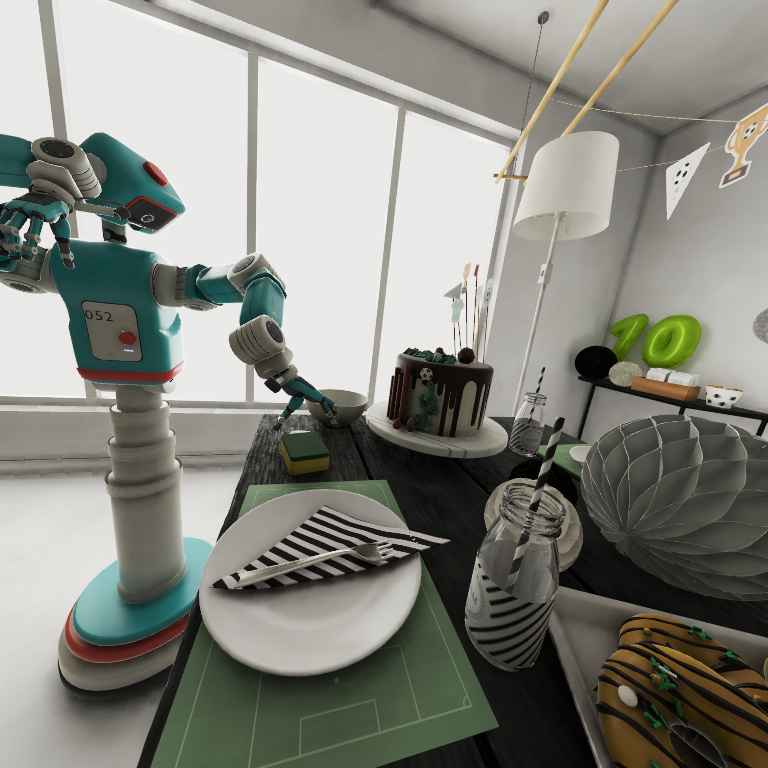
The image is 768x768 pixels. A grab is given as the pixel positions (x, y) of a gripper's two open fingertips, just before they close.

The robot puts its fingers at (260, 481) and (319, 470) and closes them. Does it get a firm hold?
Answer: No

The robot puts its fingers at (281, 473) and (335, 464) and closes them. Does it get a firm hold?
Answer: Yes

